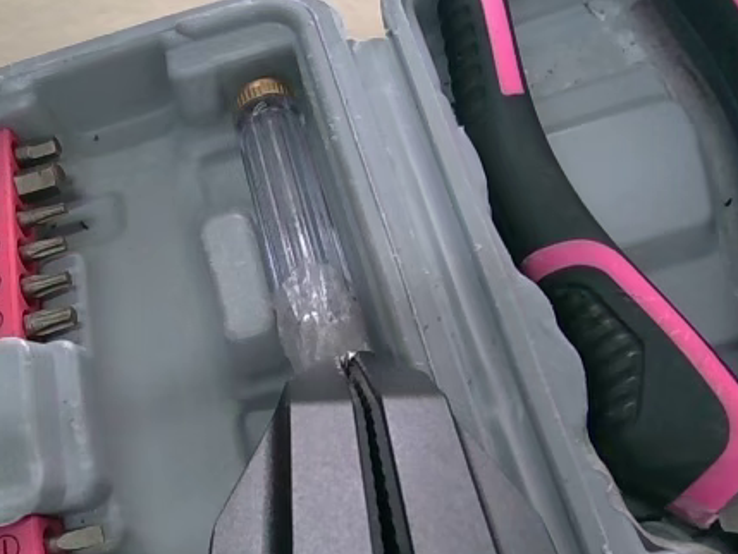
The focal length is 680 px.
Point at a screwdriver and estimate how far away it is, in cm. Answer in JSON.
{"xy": [678, 429], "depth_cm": 9.0}
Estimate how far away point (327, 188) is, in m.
0.117
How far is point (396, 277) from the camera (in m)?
0.104
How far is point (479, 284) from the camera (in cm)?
10.4
